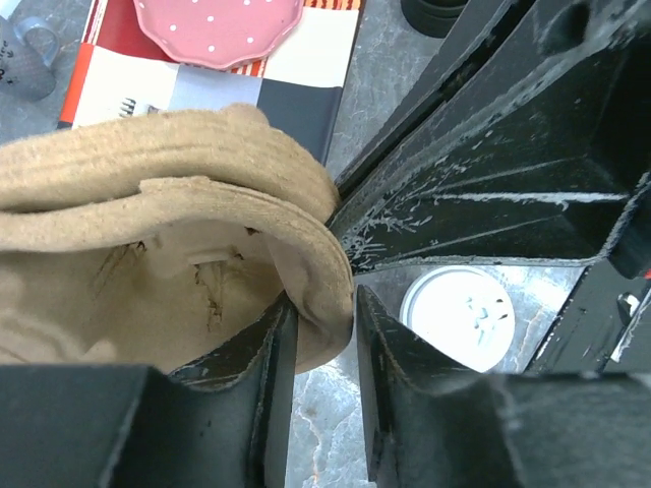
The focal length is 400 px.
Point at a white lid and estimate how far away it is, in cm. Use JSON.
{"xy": [458, 307], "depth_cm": 31.4}
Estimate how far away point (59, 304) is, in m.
0.12
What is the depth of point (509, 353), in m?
0.41
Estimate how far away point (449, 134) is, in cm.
8.7
